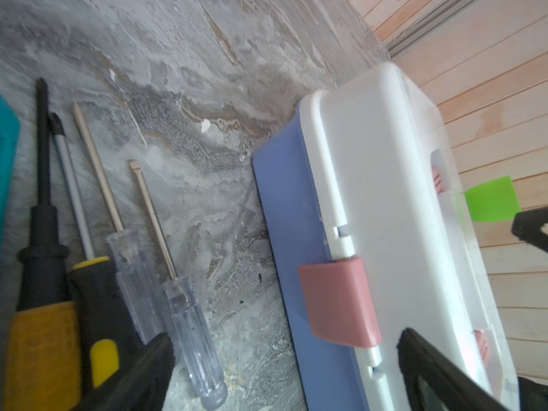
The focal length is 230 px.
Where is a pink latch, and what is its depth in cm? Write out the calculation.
Location: (339, 302)
Edge pixels: (307, 313), (372, 298)
Size in the image = √((372 − 307)² + (313 − 298)²) = 67 px
Actual size ≈ 4.5 cm
Distance = focal length × actual size ÷ size in the image = 230 × 4.5 ÷ 67 = 15.4 cm
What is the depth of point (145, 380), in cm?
7.6
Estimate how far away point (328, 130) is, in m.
0.145
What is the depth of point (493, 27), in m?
0.573
